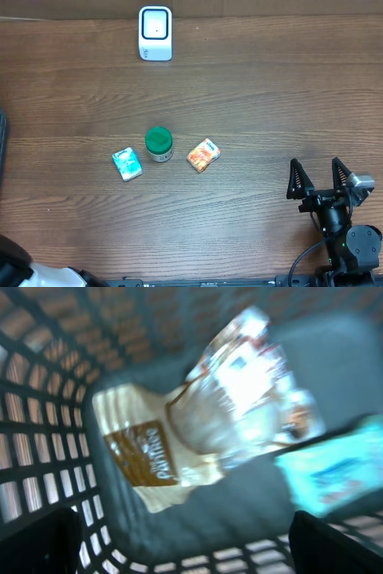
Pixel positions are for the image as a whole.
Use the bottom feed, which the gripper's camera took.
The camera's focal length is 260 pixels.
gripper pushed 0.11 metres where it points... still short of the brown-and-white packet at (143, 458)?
Yep
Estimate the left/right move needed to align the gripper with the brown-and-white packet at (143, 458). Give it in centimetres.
4.7 centimetres left
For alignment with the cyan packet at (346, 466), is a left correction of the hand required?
Nope
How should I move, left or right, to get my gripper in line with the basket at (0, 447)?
Left
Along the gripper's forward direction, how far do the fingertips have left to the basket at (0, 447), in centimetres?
8.4 centimetres
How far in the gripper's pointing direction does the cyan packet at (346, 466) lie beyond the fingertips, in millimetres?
161 millimetres
